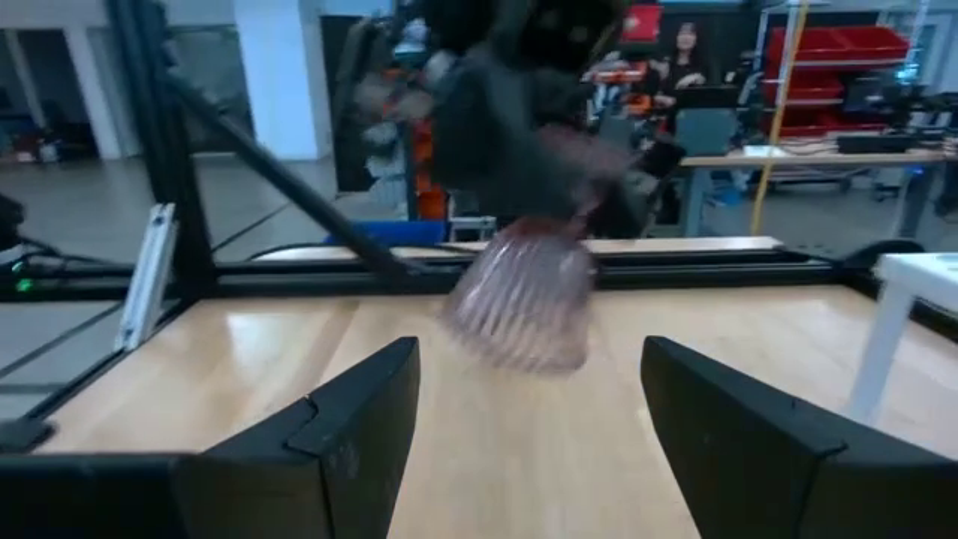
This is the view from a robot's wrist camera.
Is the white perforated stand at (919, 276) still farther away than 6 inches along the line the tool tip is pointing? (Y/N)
N
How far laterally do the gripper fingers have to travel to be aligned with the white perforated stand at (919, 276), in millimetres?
Right 180 millimetres
